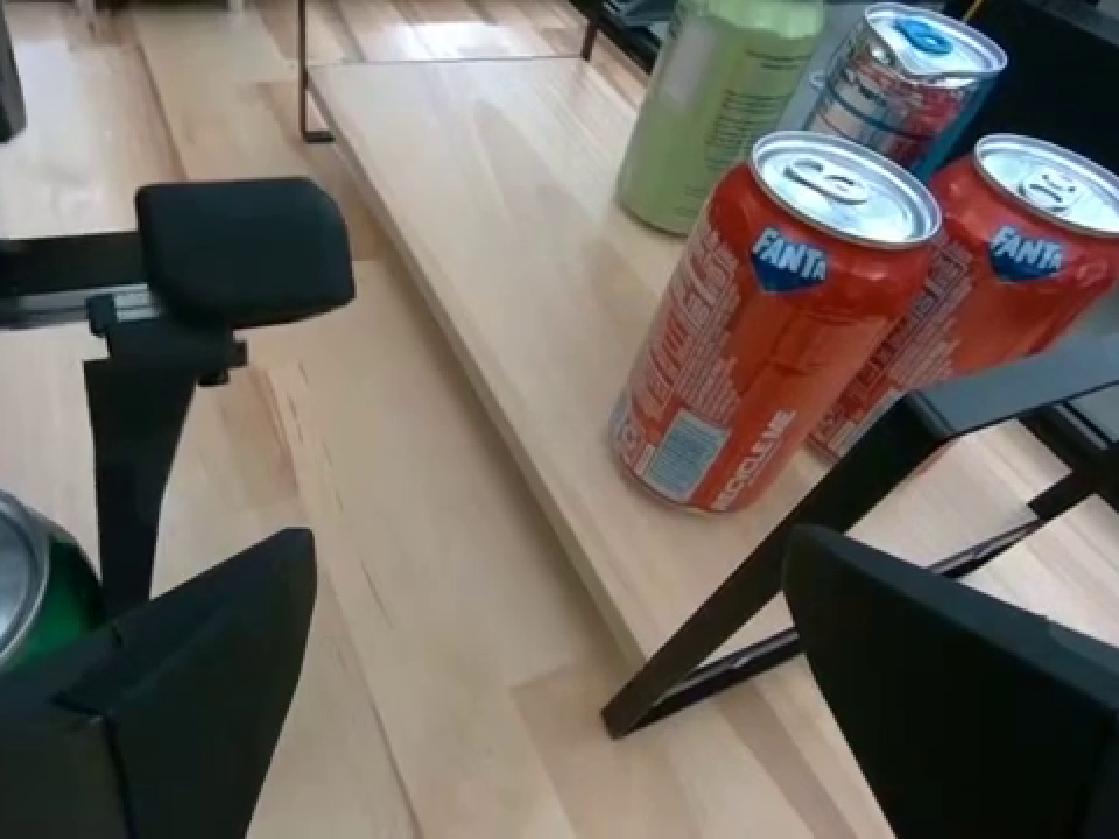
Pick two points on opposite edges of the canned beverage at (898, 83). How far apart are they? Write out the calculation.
Actual size ≈ 5.2 cm
Endpoints: (841, 50), (965, 122)
Size in the image = √((965 − 841)² + (122 − 50)²) = 143 px
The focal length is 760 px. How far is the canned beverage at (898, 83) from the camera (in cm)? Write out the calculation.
Distance from the camera = focal length × actual size ÷ size in the image = 760 × 5.2 ÷ 143 = 27.6 cm
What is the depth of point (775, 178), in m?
0.209
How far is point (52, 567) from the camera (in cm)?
15.1
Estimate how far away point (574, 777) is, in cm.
25.7
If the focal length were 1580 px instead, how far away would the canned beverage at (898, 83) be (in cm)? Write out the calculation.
Distance from the camera = focal length × actual size ÷ size in the image = 1580 × 5.2 ÷ 143 = 57.5 cm
